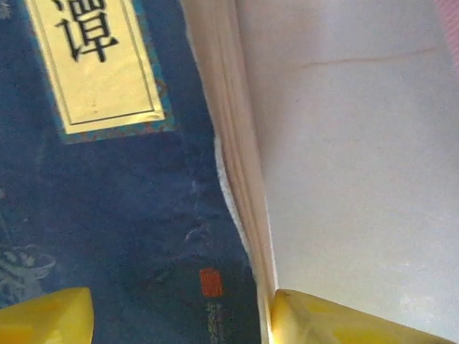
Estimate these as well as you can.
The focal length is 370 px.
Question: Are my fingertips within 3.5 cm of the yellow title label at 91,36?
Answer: No

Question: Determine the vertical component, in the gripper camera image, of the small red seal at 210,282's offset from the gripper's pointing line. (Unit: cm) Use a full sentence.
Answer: On the wrist cam picture, the small red seal at 210,282 is away from where the fingers aim, vertically, by 0.4 cm up.

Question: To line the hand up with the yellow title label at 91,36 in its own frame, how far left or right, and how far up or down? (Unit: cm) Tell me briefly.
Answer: Move the gripper 2.2 cm left and 6.3 cm up.

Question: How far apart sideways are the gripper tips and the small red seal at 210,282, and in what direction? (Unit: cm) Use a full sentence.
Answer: The lateral shift required before the jaws line up with the small red seal at 210,282 is 0.8 cm right.

